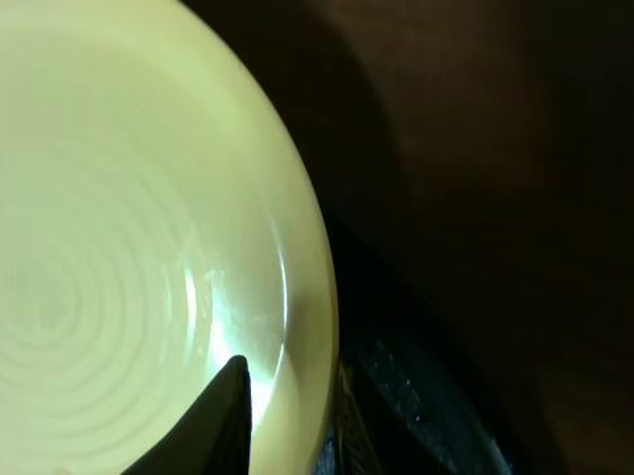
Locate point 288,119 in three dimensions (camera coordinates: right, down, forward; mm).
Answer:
(-9, -37, 133)

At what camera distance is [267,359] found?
123 millimetres

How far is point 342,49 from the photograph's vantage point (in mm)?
134

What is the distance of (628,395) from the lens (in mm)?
123

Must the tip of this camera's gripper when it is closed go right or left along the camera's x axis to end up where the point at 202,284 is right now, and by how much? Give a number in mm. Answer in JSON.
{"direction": "left", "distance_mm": 28}

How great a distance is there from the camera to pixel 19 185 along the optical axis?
0.14m

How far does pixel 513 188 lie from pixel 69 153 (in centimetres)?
13.7

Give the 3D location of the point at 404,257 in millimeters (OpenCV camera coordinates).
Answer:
(26, 6, 128)

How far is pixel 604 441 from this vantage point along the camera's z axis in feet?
0.41

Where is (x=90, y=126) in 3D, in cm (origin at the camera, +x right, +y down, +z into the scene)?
(-7.2, -3.6, 13.1)

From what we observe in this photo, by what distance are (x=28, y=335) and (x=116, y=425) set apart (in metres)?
0.04

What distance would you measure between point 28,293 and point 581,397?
0.17 m

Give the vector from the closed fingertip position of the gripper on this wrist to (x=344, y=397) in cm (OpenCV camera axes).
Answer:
(1.2, -0.6, -1.7)

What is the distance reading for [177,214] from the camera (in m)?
0.13

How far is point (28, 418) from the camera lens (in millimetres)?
136

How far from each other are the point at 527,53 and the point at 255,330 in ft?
0.37

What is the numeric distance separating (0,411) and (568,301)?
0.600 ft

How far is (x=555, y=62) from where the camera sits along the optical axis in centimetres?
12.7

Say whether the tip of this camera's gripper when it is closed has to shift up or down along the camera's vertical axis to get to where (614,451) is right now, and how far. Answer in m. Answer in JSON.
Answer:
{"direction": "down", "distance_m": 0.025}

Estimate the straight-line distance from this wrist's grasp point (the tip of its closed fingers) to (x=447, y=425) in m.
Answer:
0.06

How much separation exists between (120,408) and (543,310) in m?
0.13

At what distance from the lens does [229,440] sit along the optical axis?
68 mm
